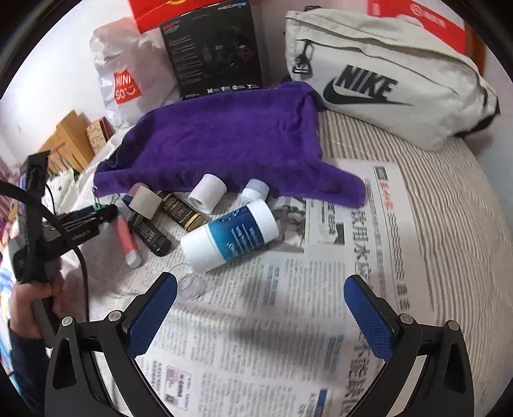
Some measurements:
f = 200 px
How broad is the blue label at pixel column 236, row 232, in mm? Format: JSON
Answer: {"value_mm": 34}
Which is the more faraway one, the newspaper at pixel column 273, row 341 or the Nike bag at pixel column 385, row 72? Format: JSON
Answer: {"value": "Nike bag"}
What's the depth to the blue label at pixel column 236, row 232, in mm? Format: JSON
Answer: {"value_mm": 147}
